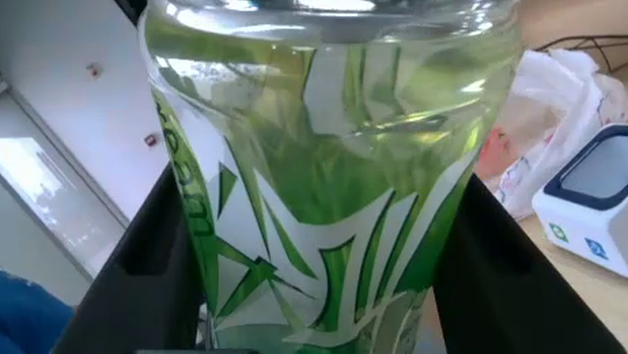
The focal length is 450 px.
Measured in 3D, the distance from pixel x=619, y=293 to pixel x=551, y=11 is 68.0cm.
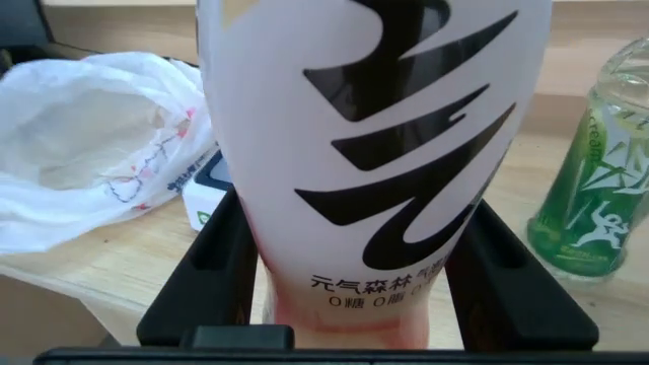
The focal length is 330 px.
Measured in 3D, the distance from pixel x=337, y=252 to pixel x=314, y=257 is 0.6cm.
